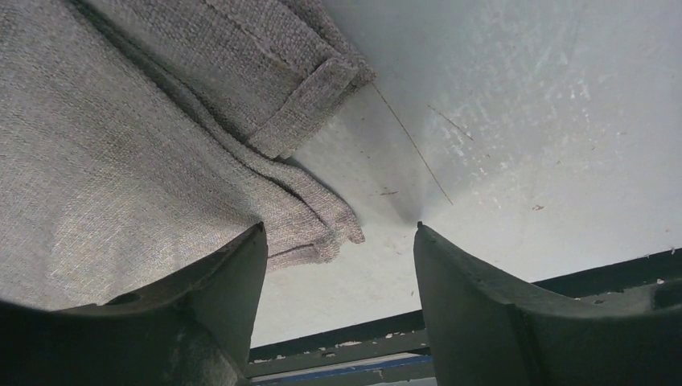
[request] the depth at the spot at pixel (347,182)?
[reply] The distance from the camera to the spot at pixel (347,182) is 134 millimeters.
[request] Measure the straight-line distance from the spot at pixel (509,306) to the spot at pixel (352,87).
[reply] Going straight from the spot at pixel (509,306) to the spot at pixel (352,87) covers 68 millimeters.
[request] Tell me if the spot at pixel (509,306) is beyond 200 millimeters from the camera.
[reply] nope
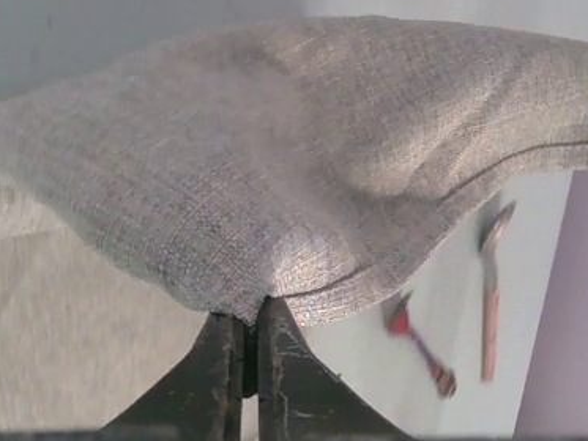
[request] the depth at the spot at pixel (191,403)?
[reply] The distance from the camera to the spot at pixel (191,403) is 85 millimeters.
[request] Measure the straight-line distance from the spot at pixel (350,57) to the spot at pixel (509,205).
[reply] Going straight from the spot at pixel (350,57) to the spot at pixel (509,205) covers 457 millimeters.
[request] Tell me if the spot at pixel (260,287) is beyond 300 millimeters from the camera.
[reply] nope
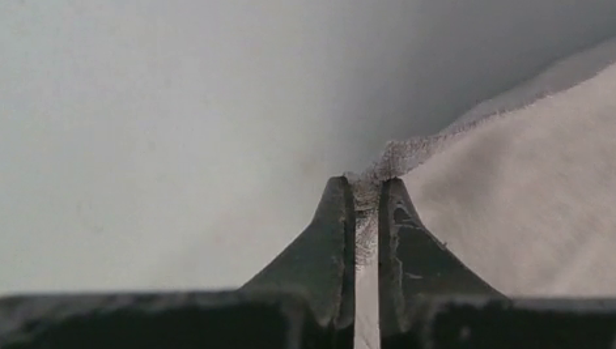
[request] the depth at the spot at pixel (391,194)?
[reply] The distance from the camera to the spot at pixel (391,194) is 125 millimeters.
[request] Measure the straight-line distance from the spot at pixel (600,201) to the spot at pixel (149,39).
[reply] Going straight from the spot at pixel (600,201) to the spot at pixel (149,39) covers 223 millimeters.
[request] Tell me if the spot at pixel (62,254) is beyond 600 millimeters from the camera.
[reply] nope
